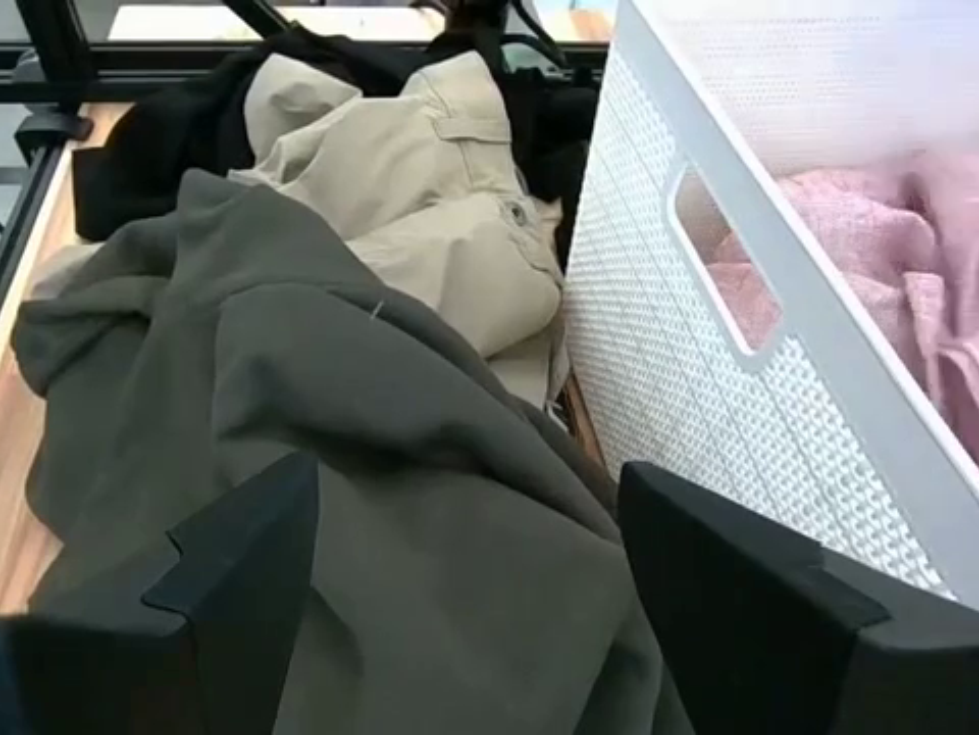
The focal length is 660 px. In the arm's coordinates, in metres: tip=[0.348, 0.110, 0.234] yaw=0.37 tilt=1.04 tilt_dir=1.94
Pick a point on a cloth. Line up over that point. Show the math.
Cloth: pixel (225, 354)
Where the gripper would land: (446, 654)
Offset right in the picture ≈ -0.087 m
Offset up in the picture ≈ 0.122 m
Picture right, in the arm's axes = (cos(yaw), sin(yaw)) = (cos(0.37), sin(0.37)) = (0.932, 0.362)
Picture up, in the arm's axes = (-sin(yaw), cos(yaw)) = (-0.362, 0.932)
Move = offset right × picture right + offset up × picture up = -0.087 × (0.932, 0.362) + 0.122 × (-0.362, 0.932) = (-0.125, 0.082) m
Target = tip + move = (0.348, 0.110) + (-0.125, 0.082) = (0.223, 0.192) m
Distance to move = √((-0.125)² + 0.082²) = 0.149 m
Lined up to begin with (within 0.02 m)? 0.149 ≥ 0.02, so no
